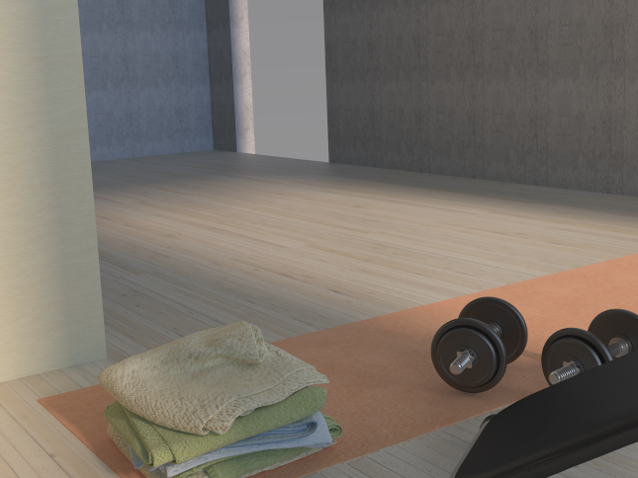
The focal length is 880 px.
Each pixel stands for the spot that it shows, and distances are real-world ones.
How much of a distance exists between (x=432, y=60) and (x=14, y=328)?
411 centimetres

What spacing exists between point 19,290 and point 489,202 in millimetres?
2985

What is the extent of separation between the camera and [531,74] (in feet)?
16.8

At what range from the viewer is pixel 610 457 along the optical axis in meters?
1.69

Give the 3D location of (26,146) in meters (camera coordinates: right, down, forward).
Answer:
(-0.73, -0.23, 2.16)

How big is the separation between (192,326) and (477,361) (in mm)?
981

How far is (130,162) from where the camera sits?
7.48 meters

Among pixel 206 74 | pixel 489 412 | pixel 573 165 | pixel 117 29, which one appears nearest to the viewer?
pixel 489 412

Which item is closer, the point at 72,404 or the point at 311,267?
the point at 72,404

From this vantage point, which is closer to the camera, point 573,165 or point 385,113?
point 573,165

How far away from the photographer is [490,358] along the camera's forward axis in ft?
6.43

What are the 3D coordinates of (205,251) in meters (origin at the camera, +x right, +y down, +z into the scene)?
(-0.48, 0.05, 3.70)

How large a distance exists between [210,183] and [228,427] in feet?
14.6

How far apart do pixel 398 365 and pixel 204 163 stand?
5.15 meters

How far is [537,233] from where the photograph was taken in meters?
3.82

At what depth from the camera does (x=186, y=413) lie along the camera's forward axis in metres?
1.58

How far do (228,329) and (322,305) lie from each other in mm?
972

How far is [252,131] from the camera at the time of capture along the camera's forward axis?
8.09 meters

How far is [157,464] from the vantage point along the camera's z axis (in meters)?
1.52

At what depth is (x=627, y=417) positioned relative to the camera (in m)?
1.23

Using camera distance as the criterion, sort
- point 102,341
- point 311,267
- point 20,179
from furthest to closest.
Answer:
point 311,267
point 102,341
point 20,179

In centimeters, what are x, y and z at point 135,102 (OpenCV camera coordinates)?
(-167, -124, 786)

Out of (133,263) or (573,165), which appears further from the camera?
(573,165)
